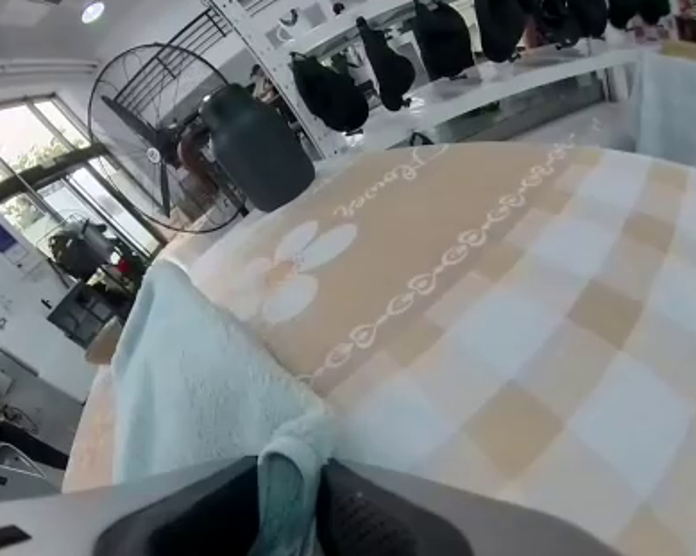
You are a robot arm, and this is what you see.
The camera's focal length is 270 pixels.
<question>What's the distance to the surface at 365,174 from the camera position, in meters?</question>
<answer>about 0.389 m</answer>
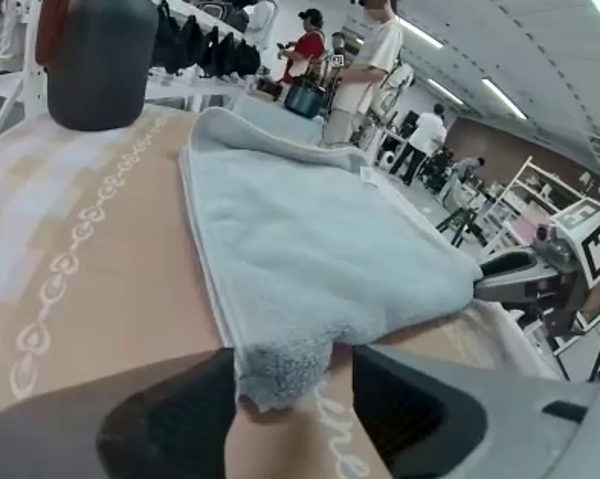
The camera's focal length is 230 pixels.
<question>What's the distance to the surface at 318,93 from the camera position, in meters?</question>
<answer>about 1.454 m</answer>
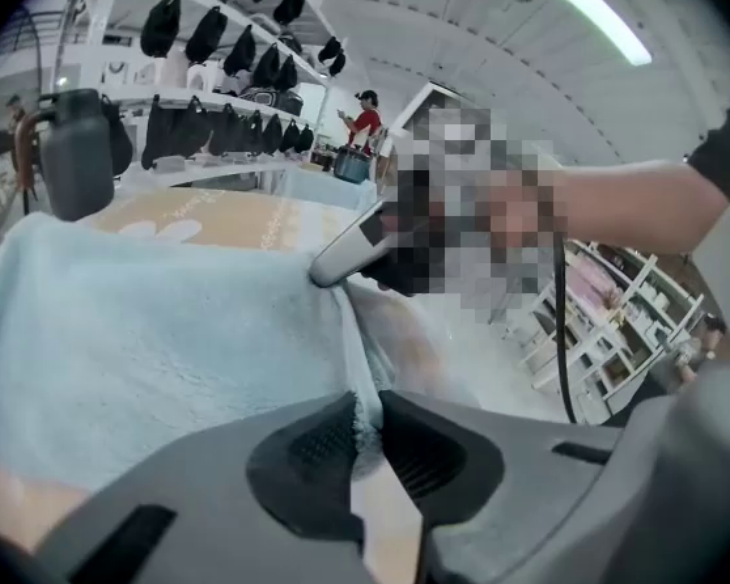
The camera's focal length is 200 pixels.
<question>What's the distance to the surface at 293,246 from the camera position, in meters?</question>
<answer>about 0.260 m</answer>
